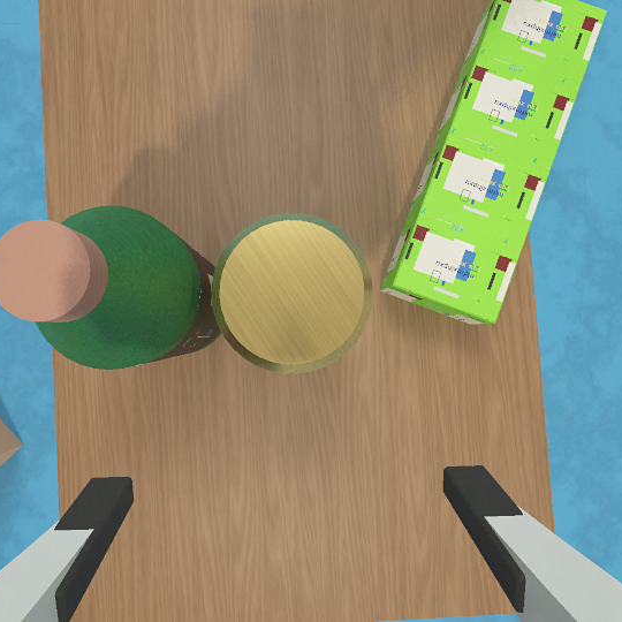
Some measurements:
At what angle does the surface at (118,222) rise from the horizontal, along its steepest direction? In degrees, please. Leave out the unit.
59
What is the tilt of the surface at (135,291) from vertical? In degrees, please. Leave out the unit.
31
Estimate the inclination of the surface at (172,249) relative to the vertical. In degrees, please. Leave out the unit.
31
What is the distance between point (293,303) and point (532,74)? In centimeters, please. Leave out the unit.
21.5
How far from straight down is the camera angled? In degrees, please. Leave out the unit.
3
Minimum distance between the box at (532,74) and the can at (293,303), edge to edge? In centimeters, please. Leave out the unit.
2.6
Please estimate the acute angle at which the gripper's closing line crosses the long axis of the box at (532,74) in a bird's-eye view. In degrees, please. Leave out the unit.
68
